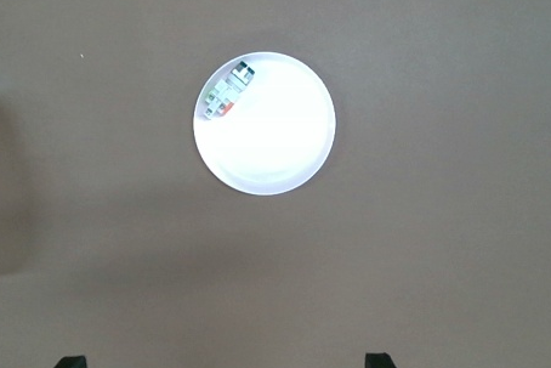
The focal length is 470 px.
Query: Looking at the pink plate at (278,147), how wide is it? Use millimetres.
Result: 185 millimetres
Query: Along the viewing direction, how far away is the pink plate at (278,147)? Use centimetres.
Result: 62.6 centimetres
